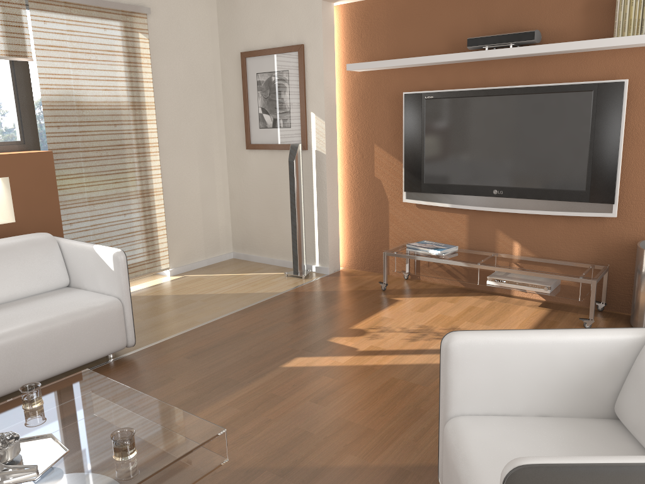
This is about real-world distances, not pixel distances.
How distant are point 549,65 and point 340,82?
176 cm

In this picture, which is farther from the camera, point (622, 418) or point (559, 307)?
point (559, 307)

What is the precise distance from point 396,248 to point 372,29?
5.95ft

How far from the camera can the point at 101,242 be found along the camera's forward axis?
4.53 m

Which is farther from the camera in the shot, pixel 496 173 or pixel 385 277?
pixel 385 277

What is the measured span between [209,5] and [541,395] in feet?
15.2

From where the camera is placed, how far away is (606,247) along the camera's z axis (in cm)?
384

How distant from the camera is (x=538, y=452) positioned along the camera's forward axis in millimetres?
1665

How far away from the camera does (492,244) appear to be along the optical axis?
14.2 feet

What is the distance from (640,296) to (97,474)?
10.6 feet

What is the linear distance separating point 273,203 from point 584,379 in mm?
3774

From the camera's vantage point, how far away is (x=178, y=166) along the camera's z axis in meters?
5.09

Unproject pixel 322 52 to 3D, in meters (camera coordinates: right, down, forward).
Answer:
(0.00, -1.57, 4.64)

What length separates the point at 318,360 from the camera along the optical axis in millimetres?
3241

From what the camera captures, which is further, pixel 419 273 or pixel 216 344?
pixel 419 273

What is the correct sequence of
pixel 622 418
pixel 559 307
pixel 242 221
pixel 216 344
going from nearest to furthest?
pixel 622 418 < pixel 216 344 < pixel 559 307 < pixel 242 221

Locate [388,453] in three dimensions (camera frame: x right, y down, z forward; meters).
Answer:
(0.27, 0.88, 2.33)

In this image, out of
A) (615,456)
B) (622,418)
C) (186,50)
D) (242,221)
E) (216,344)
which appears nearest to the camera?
(615,456)

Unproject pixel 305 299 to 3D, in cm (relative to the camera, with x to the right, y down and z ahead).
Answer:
(-13, 45, 435)

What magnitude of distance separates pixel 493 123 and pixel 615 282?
54.8 inches

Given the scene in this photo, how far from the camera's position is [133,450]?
185 centimetres

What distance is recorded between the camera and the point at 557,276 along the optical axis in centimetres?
365

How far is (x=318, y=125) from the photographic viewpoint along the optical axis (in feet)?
15.7
